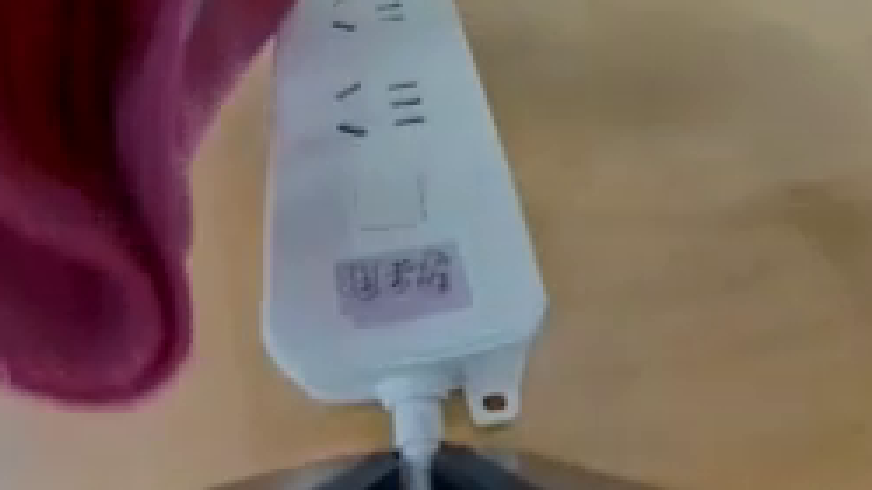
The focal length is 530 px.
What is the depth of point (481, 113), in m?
0.130
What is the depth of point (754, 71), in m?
0.194
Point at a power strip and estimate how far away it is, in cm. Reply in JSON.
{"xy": [397, 267], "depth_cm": 11.1}
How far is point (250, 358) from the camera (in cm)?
13.5
